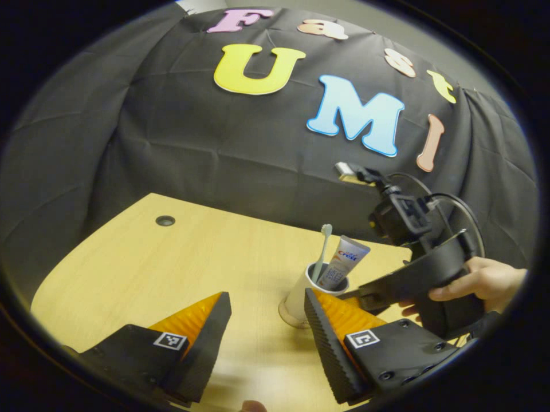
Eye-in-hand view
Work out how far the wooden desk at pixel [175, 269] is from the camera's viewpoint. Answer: about 34.7 cm
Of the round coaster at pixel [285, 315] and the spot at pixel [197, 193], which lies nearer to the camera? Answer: the round coaster at pixel [285, 315]
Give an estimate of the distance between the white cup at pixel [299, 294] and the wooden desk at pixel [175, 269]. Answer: about 27.7 cm
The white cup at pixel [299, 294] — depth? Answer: about 28.0 cm
